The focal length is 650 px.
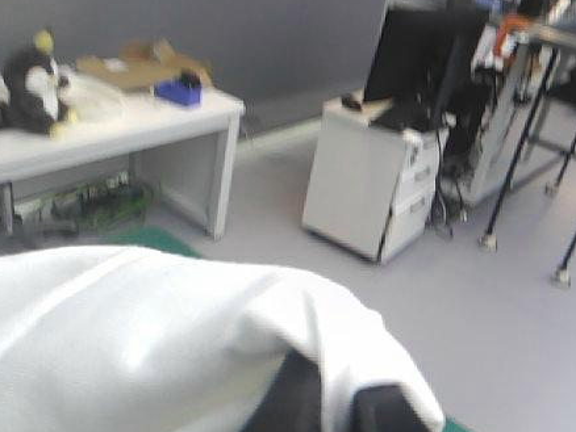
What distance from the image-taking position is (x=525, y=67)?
7.136 feet

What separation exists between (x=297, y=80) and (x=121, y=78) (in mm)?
1420

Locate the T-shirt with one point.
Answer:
[78, 360]

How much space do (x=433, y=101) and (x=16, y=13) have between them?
1179mm

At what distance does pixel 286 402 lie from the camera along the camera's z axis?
96mm

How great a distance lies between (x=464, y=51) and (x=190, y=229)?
1013 mm

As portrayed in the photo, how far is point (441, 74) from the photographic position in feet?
6.062

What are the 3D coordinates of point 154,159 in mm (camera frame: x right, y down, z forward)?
(-432, -184, 2150)

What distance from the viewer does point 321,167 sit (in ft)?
6.728

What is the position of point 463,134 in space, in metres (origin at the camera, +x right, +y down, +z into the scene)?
(0.631, -0.294, 2.311)

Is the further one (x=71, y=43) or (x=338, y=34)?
(x=338, y=34)

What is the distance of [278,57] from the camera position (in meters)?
2.758

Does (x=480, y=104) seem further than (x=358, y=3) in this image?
No

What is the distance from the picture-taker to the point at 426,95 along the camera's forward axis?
6.205 feet

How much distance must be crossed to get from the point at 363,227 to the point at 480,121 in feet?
2.080

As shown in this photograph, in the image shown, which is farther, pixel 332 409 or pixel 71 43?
pixel 71 43

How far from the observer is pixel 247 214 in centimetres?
226.3

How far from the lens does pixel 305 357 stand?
0.111 m
